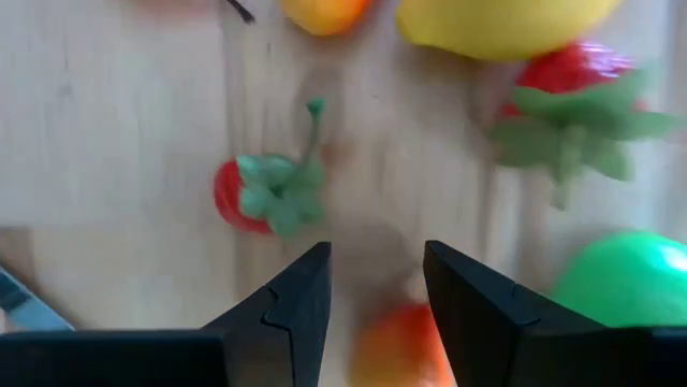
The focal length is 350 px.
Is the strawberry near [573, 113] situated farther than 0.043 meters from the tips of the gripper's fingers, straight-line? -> yes
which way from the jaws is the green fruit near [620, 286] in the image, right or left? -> right
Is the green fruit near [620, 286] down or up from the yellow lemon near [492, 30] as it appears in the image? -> down
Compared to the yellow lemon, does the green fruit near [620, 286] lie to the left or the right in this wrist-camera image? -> right
